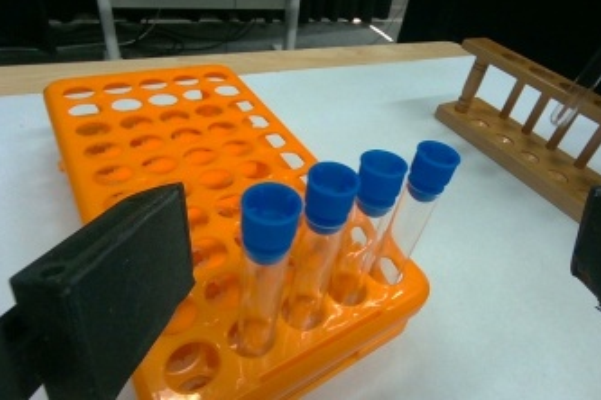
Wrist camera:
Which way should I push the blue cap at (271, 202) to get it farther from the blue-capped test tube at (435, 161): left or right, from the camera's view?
left
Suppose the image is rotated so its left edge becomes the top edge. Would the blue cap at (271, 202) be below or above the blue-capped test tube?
above
